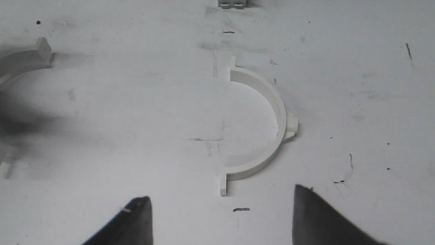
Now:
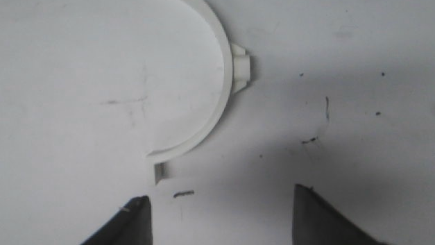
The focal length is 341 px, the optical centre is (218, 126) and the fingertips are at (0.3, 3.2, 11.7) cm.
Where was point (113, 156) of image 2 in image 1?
[192, 174]
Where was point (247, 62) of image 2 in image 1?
[296, 119]
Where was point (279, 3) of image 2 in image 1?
[315, 95]
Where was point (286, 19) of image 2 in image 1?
[320, 104]
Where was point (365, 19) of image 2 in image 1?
[372, 110]
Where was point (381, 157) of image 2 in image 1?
[395, 200]
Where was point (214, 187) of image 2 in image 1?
[264, 206]
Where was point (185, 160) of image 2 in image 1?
[246, 185]
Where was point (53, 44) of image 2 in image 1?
[165, 101]
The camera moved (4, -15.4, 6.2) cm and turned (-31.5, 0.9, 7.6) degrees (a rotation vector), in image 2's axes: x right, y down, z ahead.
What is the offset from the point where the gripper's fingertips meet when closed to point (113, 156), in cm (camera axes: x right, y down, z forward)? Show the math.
Match in image 1: (192, 174)
Lens distortion: small
Corrected for the turn = (192, 174) rotated by (31.5, -0.9, -7.6) degrees = (178, -18)
Shift in y = -18 - 156 = -174 px
Pixels from centre = -18 - 126 = -144 px
Depth = (focal length × move down - pixels from centre × move ahead) / shift = (341 × (-15.4) - (-144) × 6.2) / (-174) = (-5251.4 - (-892.8)) / (-174) = -4358.6 / (-174) = 25.0 cm
Right of the camera = (x - centre x) × depth / focal length = (113 - 218) × 25.0 / 341 = -7.7 cm
Down from the camera = (y - centre y) × depth / focal length = (156 - 126) × 25.0 / 341 = 2.2 cm
From the fingertips = (right, down, depth) - fingertips = (-7.7, 2.2, 25.0) - (0.3, 3.2, 11.7) = (-8.0, -1.0, 13.3) cm
Would closing now pinch that exact spot? no
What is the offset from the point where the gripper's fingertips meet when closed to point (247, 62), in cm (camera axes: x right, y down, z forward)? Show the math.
Match in image 1: (296, 119)
Lens distortion: small
Corrected for the turn = (296, 119) rotated by (31.5, -0.9, -7.6) degrees = (289, -105)
Shift in y = -105 - 62 = -167 px
Pixels from centre = -105 - 126 = -231 px
Depth = (focal length × move down - pixels from centre × move ahead) / shift = (341 × (-15.4) - (-231) × 6.2) / (-167) = (-5251.4 - (-1432.2)) / (-167) = -3819.2 / (-167) = 22.9 cm
Right of the camera = (x - centre x) × depth / focal length = (247 - 218) × 22.9 / 341 = 1.9 cm
Down from the camera = (y - centre y) × depth / focal length = (62 - 126) × 22.9 / 341 = -4.3 cm
From the fingertips = (right, down, depth) - fingertips = (1.9, -4.3, 22.9) - (0.3, 3.2, 11.7) = (1.6, -7.5, 11.2) cm
Would closing now pinch that exact spot? no
